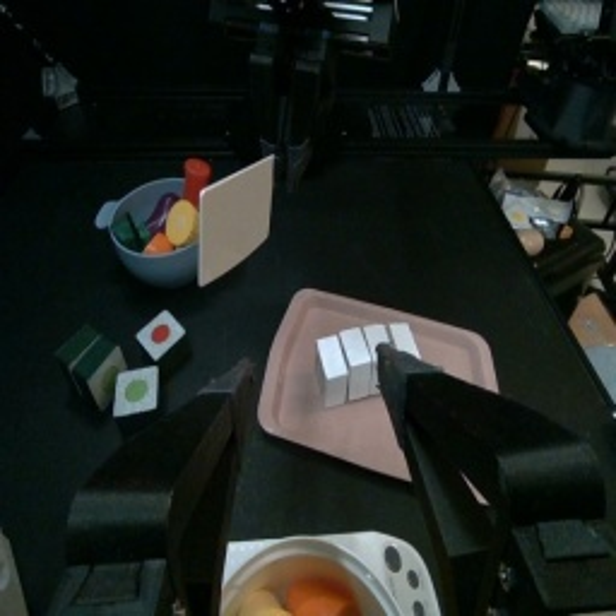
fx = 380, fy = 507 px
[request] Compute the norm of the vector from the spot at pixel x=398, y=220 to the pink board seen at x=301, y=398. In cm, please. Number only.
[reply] 28.6
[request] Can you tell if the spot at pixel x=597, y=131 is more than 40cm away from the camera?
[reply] Yes.
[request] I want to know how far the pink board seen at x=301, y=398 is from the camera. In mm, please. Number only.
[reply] 375
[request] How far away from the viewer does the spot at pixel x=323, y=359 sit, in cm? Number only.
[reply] 35.1
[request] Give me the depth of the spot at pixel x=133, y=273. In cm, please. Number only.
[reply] 43.4
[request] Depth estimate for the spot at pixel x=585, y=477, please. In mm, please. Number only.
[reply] 72
